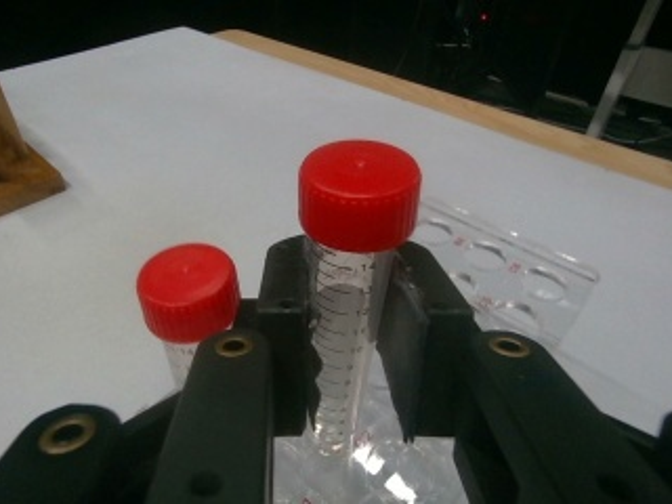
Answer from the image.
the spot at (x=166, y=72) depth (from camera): 526 mm
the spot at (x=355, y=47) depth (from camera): 1592 mm
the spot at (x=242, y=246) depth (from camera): 294 mm
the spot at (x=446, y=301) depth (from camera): 76 mm
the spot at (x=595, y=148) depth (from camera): 464 mm
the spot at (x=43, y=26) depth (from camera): 1028 mm
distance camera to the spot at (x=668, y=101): 1476 mm
